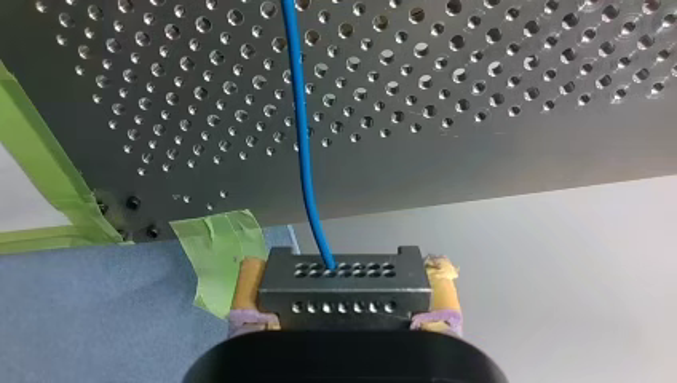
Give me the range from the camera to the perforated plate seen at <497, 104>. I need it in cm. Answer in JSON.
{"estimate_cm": 29.6}
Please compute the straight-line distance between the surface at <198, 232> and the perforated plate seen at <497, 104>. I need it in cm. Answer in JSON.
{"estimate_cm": 24.2}
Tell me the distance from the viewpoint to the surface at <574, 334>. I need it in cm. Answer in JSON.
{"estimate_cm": 43.6}
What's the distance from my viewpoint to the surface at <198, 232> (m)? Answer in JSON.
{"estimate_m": 0.384}
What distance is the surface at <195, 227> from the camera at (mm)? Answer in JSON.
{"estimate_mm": 381}
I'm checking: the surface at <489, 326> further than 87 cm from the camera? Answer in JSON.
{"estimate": false}
